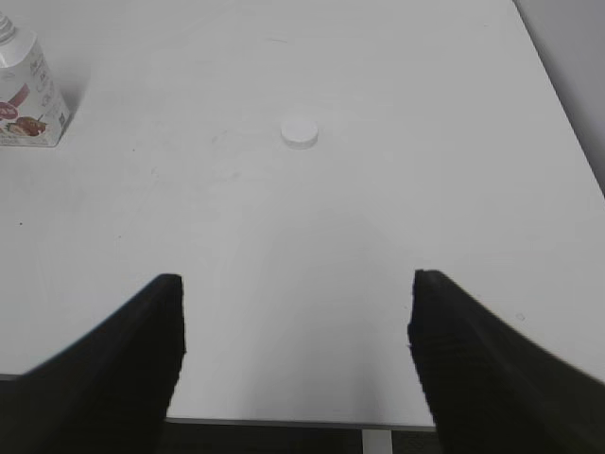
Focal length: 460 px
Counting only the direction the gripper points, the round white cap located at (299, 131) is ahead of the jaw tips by thirty-seven centimetres.
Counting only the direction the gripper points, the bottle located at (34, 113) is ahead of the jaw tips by thirty-three centimetres.
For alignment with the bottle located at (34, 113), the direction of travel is left.
